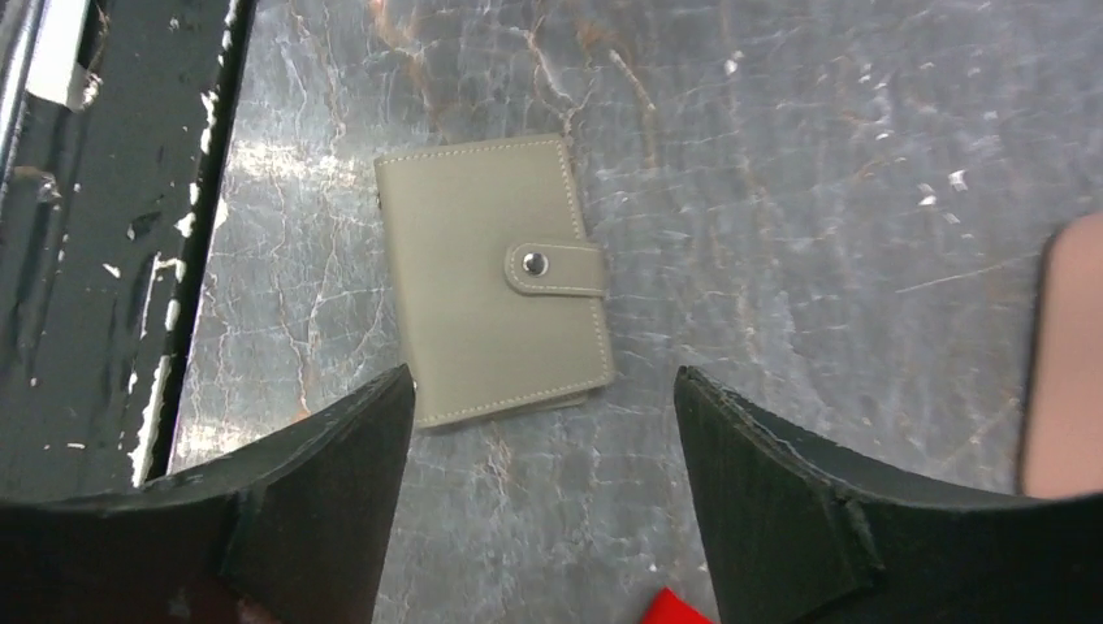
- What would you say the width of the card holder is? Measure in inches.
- 3.2 inches
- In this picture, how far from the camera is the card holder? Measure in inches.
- 8.6 inches
